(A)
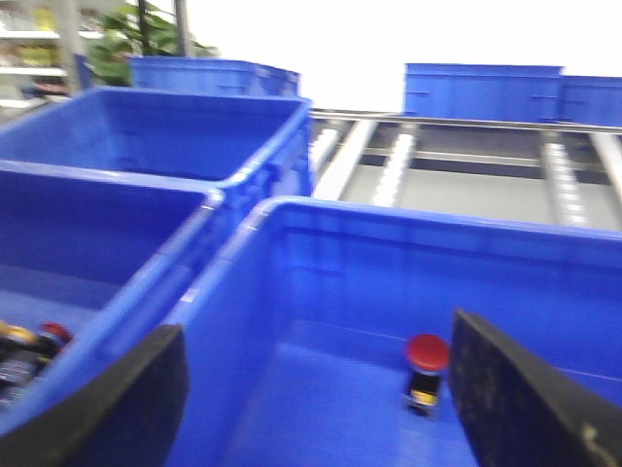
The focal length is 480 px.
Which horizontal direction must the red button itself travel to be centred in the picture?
Left.

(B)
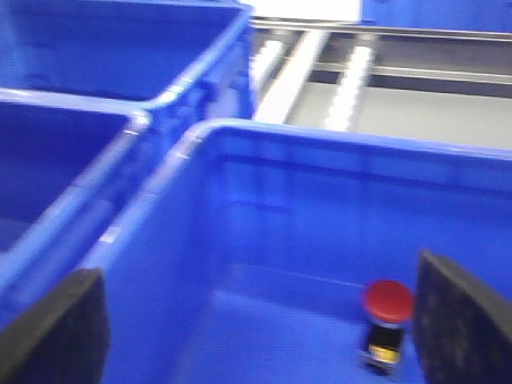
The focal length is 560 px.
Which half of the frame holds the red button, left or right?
Right.

